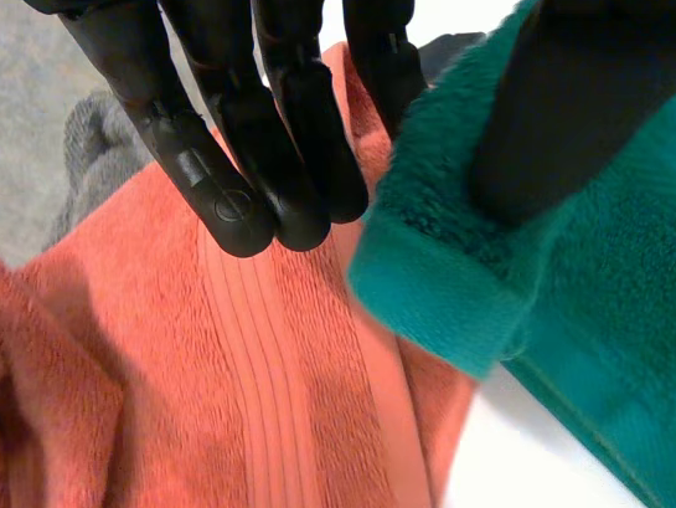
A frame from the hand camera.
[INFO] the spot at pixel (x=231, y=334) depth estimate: 20.9 cm
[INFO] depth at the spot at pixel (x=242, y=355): 21.0 cm
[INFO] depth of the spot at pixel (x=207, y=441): 21.2 cm
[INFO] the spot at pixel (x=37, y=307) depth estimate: 19.7 cm
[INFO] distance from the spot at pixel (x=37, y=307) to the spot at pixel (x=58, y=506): 8.0 cm
